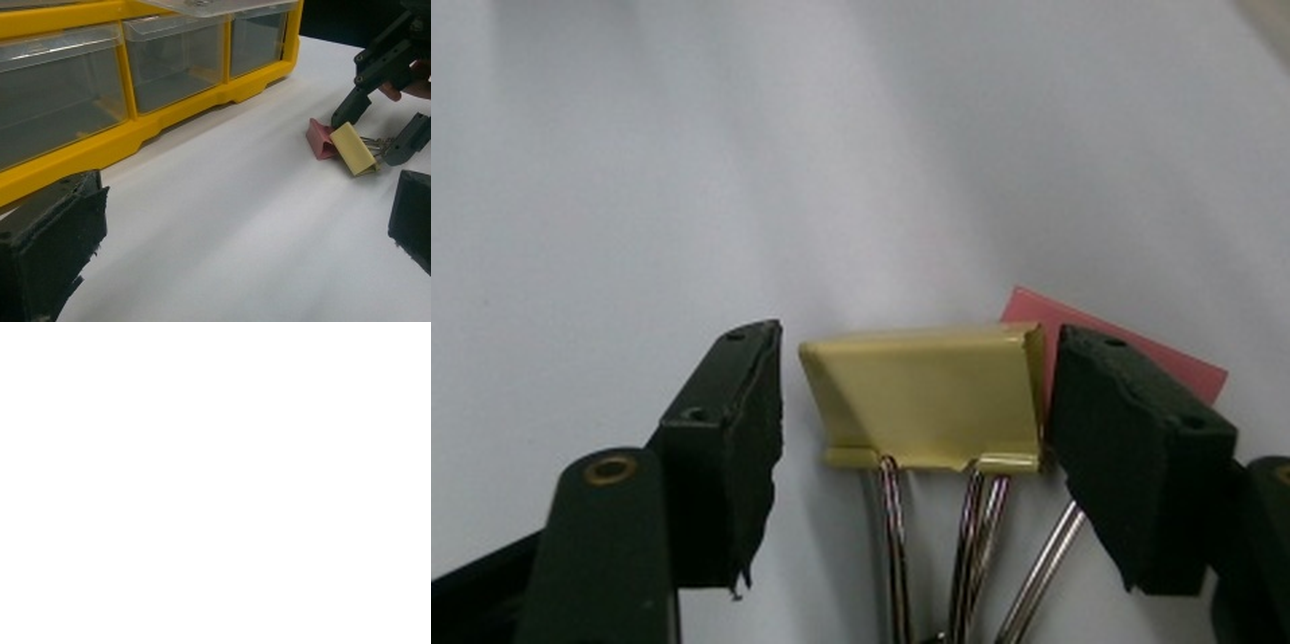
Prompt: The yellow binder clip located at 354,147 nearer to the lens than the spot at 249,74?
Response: yes

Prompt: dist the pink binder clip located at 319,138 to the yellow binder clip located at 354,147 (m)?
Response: Just about 0.033 metres.

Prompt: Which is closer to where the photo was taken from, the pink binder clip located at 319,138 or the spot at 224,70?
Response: It looks like the pink binder clip located at 319,138 is nearer.

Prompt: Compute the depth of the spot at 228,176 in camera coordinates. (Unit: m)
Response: That's 0.241 metres.

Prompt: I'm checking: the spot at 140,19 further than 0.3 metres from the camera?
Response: no

